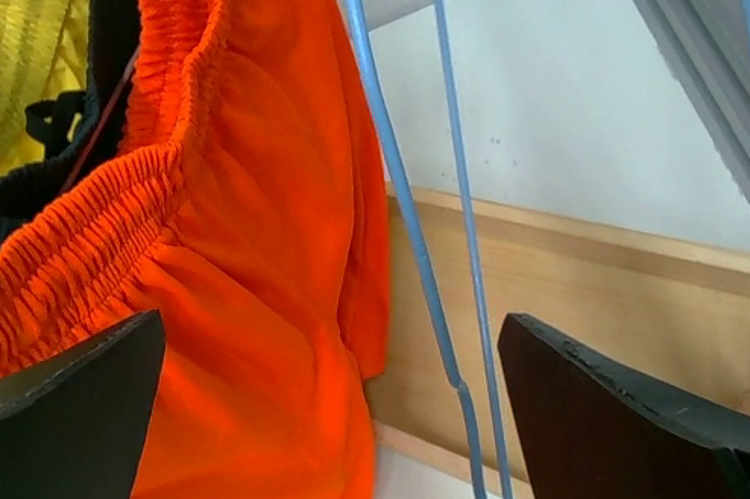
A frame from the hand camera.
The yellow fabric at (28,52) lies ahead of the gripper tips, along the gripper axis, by 26.4 centimetres.
